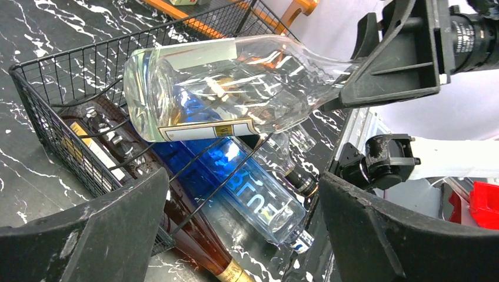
From end to end, how long is the bottle seen at (259, 80)? -> Probably 19.4 cm.
Would you mind estimating how wide the bottle seen at (259, 80) is? -> It measures about 8.1 cm.
How far does the bottle seen at (259, 80) lie from the point of view of this shot? -> 20.4 cm.
